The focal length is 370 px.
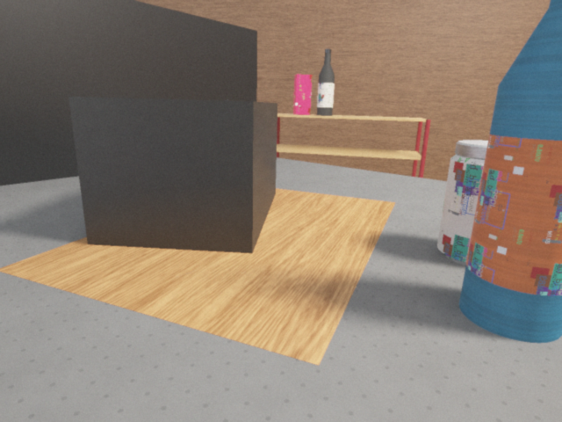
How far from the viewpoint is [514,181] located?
260 mm

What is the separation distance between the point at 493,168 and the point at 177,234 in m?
0.325

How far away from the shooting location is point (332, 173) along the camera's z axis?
0.951 meters

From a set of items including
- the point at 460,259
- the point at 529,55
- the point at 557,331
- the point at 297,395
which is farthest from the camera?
the point at 460,259

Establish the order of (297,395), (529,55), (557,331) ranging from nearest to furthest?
(297,395)
(529,55)
(557,331)

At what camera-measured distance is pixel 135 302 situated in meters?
0.318

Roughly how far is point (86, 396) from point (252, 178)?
0.251 meters

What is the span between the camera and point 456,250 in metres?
0.412

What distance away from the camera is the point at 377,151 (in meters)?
1.867

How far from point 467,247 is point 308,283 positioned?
0.184 metres

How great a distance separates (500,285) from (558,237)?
0.052 meters

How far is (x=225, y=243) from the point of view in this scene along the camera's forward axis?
0.428 m

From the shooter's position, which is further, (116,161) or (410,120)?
(410,120)

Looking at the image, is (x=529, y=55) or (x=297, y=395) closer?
(x=297, y=395)

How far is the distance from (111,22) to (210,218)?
0.663 metres

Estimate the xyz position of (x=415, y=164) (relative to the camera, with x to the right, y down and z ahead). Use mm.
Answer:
(712, -243, 1939)

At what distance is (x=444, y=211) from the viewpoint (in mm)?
428

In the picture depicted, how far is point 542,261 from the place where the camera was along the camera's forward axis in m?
0.261

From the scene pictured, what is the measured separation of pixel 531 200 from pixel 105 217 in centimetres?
41.8

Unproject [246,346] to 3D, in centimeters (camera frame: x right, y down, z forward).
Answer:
(-2.5, 9.8, 26.4)

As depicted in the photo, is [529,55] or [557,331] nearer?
[529,55]

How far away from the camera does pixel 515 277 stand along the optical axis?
0.888 ft

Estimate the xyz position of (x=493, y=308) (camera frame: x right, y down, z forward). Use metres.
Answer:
(0.165, 0.075, 0.285)
